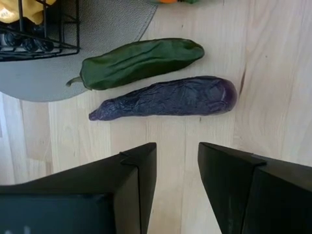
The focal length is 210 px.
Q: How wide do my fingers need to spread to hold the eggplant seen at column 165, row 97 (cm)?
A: 3.0 cm
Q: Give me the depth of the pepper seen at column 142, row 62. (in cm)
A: 18.9 cm or so.
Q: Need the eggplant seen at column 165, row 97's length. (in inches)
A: 5.2 in end to end.
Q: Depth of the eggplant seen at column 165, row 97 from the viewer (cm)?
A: Somewhere near 18.4 cm.
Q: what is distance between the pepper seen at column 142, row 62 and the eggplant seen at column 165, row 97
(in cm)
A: Best guess: 3.9 cm.
